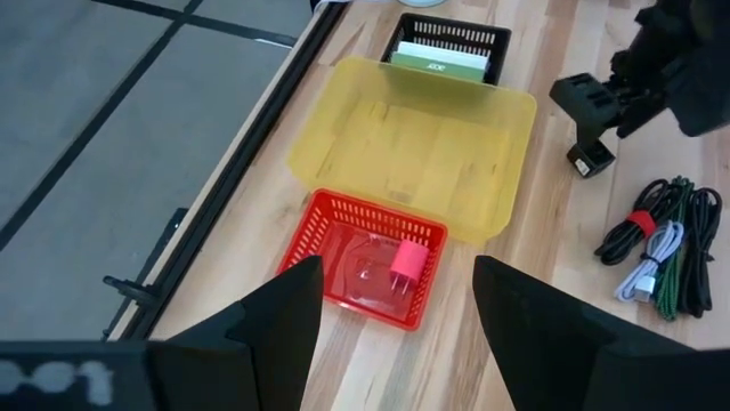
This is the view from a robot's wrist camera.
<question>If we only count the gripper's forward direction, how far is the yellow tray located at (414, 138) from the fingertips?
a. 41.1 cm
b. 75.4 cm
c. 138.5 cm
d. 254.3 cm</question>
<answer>a.</answer>
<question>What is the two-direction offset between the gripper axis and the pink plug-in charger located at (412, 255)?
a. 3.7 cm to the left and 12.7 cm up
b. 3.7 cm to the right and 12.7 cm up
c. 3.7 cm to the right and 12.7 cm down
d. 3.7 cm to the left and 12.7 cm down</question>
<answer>c.</answer>
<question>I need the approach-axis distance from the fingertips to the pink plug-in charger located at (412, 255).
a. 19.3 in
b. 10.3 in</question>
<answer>b.</answer>
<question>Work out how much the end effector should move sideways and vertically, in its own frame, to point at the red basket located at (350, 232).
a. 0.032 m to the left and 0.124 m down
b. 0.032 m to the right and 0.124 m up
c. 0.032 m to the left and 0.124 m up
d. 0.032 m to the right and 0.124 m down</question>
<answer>a.</answer>
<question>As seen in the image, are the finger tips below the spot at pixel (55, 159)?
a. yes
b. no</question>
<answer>a.</answer>
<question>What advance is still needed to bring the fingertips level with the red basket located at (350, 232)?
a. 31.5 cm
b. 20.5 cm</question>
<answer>a.</answer>
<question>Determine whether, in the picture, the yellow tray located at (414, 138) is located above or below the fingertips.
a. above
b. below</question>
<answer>a.</answer>
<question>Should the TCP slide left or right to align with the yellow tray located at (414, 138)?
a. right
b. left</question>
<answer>a.</answer>
